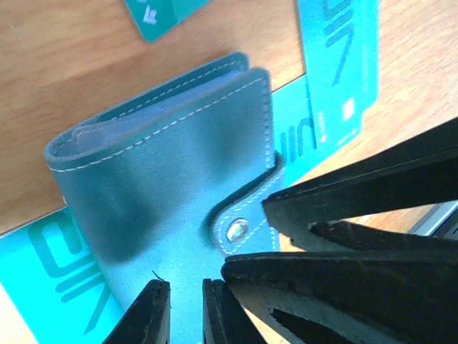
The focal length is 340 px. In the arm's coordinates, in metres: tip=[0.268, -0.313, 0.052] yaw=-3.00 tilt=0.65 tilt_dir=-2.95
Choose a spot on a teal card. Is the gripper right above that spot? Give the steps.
Teal card: at (159, 0)
Spot straight below the gripper: (152, 262)
Gap right in the picture ≈ 0.016 m
Gap up in the picture ≈ 0.078 m
Picture right, in the arm's axes = (cos(yaw), sin(yaw)) = (cos(-3.00), sin(-3.00)) = (-0.990, -0.141)
Picture up, in the arm's axes = (-sin(yaw), cos(yaw)) = (0.141, -0.990)
Move = gap right × picture right + gap up × picture up = 0.016 × (-0.990, -0.141) + 0.078 × (0.141, -0.990) = (-0.005, -0.079) m
Target = tip + move = (0.268, -0.313) + (-0.005, -0.079) = (0.263, -0.392) m
Distance to move = √((-0.005)² + (-0.079)²) = 0.079 m
Lined up (within 0.02 m)? 0.079 ≥ 0.02, so no
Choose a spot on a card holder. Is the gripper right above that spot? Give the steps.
Card holder: at (165, 176)
Spot straight below the gripper: (152, 262)
Gap right in the picture ≈ 0.004 m
Gap up in the picture ≈ 0.032 m
Picture right, in the arm's axes = (cos(yaw), sin(yaw)) = (cos(-3.00), sin(-3.00)) = (-0.990, -0.141)
Picture up, in the arm's axes = (-sin(yaw), cos(yaw)) = (0.141, -0.990)
Move = gap right × picture right + gap up × picture up = 0.004 × (-0.990, -0.141) + 0.032 × (0.141, -0.990) = (0.001, -0.032) m
Target = tip + move = (0.268, -0.313) + (0.001, -0.032) = (0.269, -0.345) m
Distance to move = √(0.001² + (-0.032)²) = 0.032 m
Lined up (within 0.02 m)? 0.032 ≥ 0.02, so no
